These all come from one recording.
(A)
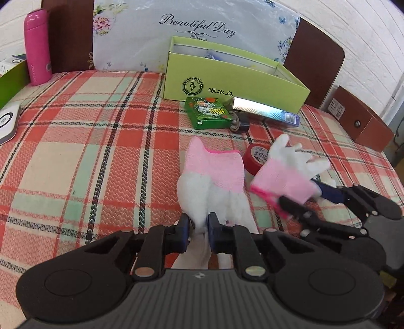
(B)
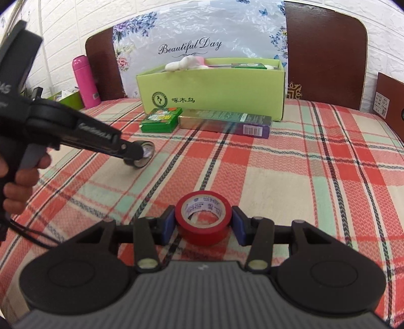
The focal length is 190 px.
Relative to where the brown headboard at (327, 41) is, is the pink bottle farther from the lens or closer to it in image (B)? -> farther
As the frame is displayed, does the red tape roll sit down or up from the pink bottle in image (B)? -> down
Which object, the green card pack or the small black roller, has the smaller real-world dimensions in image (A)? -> the small black roller
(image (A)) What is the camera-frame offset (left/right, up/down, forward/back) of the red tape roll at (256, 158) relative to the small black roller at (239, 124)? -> right 1.6 centimetres; down 5.3 centimetres; back 3.1 centimetres
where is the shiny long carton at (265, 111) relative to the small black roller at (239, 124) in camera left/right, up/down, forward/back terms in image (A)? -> right 5.6 centimetres; up 3.3 centimetres; forward 3.0 centimetres
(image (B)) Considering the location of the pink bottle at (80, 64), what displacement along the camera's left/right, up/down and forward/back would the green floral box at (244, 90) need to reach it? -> left 46.7 centimetres; up 20.8 centimetres; forward 17.3 centimetres
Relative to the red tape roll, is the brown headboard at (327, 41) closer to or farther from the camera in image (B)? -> farther
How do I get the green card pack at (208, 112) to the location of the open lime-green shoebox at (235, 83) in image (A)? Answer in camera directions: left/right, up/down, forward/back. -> right 4.7 centimetres; up 6.0 centimetres; forward 1.5 centimetres
